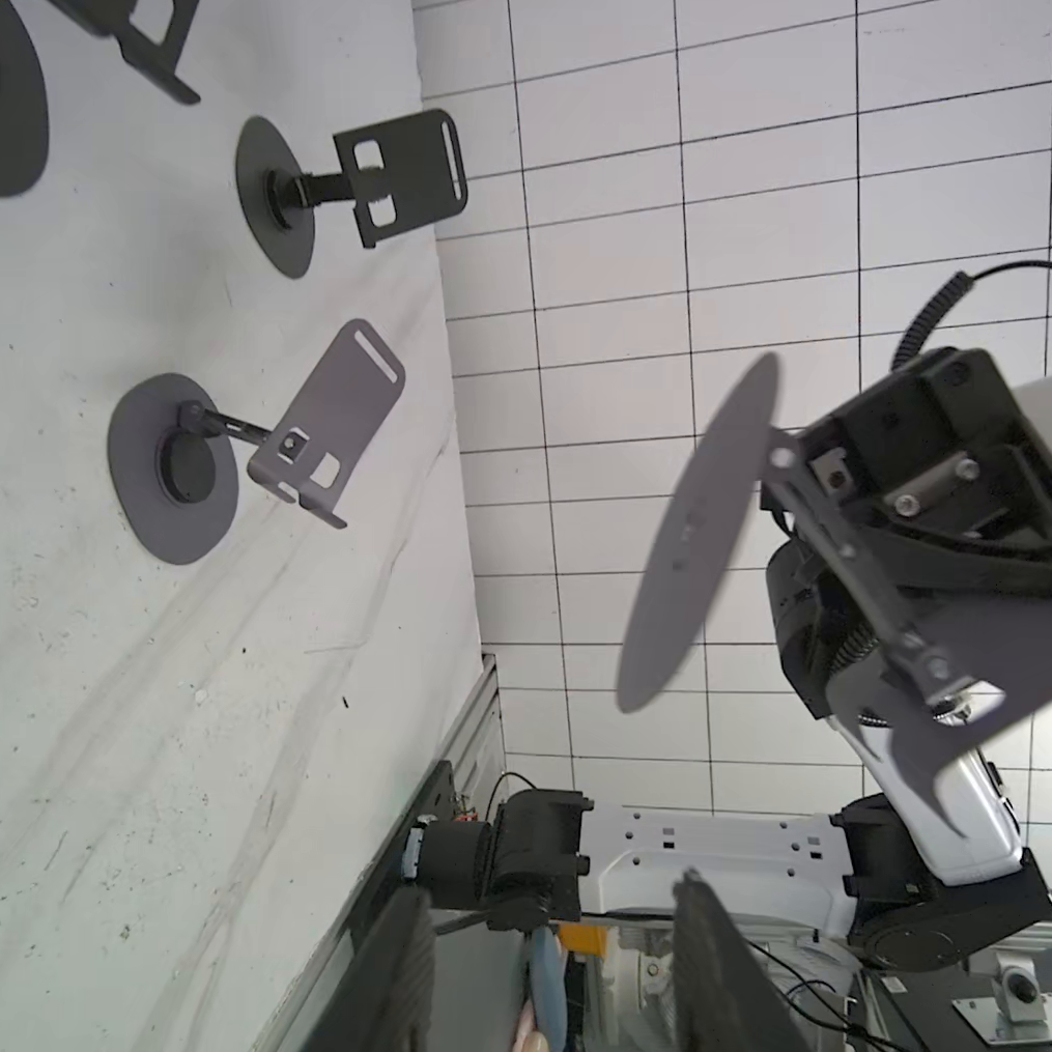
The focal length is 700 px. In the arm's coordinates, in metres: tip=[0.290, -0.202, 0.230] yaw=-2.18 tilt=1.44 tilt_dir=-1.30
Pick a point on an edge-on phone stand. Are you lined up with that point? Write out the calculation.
Edge-on phone stand: at (175, 481)
Where the gripper would land if it went straight down: (526, 912)
Offset right in the picture ≈ 0.152 m (measured in the arm's xy plane; from this camera angle, the point appears left of the landing spot)
Offset up in the picture ≈ 0.152 m
Picture right, in the arm's axes = (cos(yaw), sin(yaw)) = (cos(-2.18), sin(-2.18)) = (-0.572, -0.820)
Picture up, in the arm's axes = (-sin(yaw), cos(yaw)) = (0.820, -0.572)
Move = offset right × picture right + offset up × picture up = 0.152 × (-0.572, -0.820) + 0.152 × (0.820, -0.572) = (0.038, -0.212) m
New position = tip + move = (0.290, -0.202) + (0.038, -0.212) = (0.328, -0.414) m
Distance to move = √(0.038² + (-0.212)²) = 0.215 m
Lined up (within 0.02 m)? 0.215 ≥ 0.02, so no
